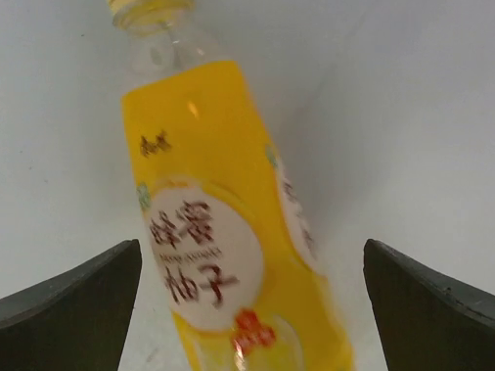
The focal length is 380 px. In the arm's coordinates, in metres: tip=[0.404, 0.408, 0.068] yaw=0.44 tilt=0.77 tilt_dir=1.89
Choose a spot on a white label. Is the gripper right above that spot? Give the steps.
White label: at (206, 250)
Where the gripper would land: (250, 247)
Gap right in the image ≈ -0.017 m
Gap up in the image ≈ 0.004 m
Image right, in the arm's axes = (cos(yaw), sin(yaw)) = (cos(0.44), sin(0.44)) = (0.905, 0.426)
Image up, in the arm's axes = (-sin(yaw), cos(yaw)) = (-0.426, 0.905)
Move = gap right * image right + gap up * image up = -0.017 * (0.905, 0.426) + 0.004 * (-0.426, 0.905) = (-0.017, -0.004) m
Target = tip + move = (0.404, 0.408) + (-0.017, -0.004) = (0.387, 0.404) m
Length of the move = sqrt((-0.017)^2 + (-0.004)^2) = 0.017 m
Lined up (within 0.02 m)? 0.017 < 0.02, so yes
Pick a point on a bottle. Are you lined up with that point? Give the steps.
Bottle: at (267, 346)
Where the gripper would land: (250, 247)
Gap right in the image ≈ 0.004 m
Gap up in the image ≈ -0.029 m
Image right, in the arm's axes = (cos(yaw), sin(yaw)) = (cos(0.44), sin(0.44)) = (0.905, 0.426)
Image up, in the arm's axes = (-sin(yaw), cos(yaw)) = (-0.426, 0.905)
Move = gap right * image right + gap up * image up = 0.004 * (0.905, 0.426) + (-0.029) * (-0.426, 0.905) = (0.016, -0.025) m
Target = tip + move = (0.404, 0.408) + (0.016, -0.025) = (0.420, 0.383) m
Length of the move = sqrt(0.016^2 + (-0.025)^2) = 0.030 m
Lined up (within 0.02 m)? 0.030 >= 0.02, so no
